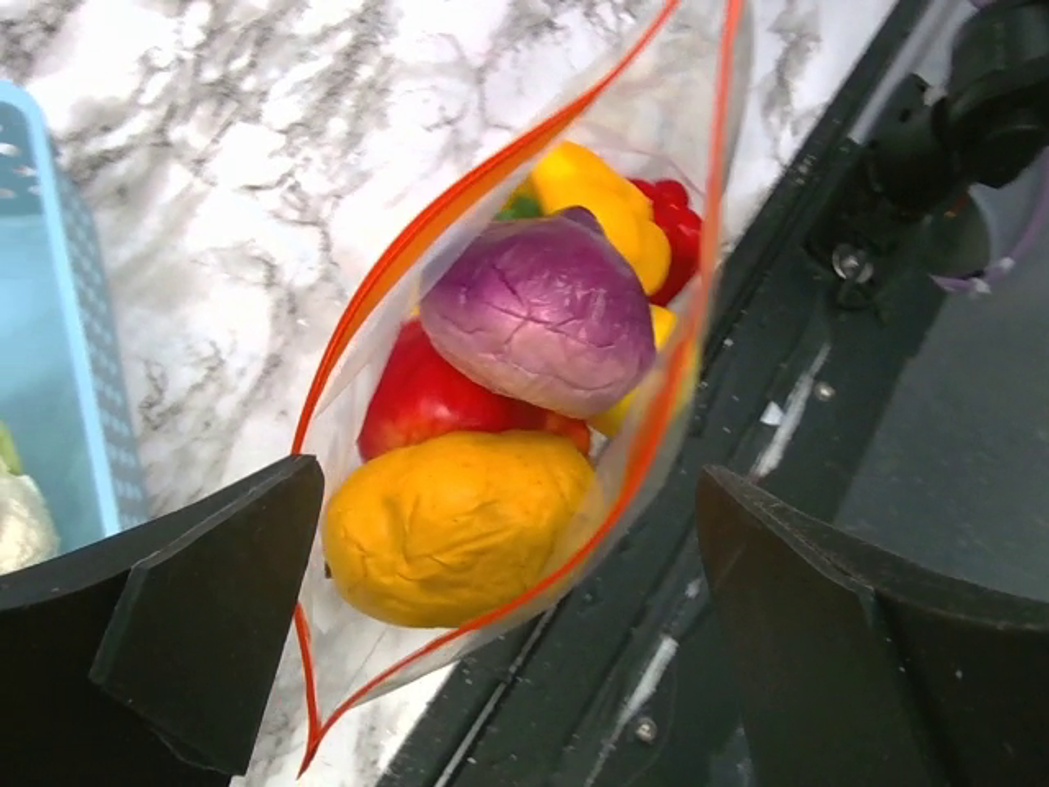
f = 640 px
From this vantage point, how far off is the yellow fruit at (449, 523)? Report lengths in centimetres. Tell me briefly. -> Along the camera's viewing axis, the yellow fruit at (449, 523) is 17.5 centimetres out.
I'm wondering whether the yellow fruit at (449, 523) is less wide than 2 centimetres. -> No.
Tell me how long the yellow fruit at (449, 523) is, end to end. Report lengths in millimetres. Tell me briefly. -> End to end, the yellow fruit at (449, 523) spans about 79 millimetres.
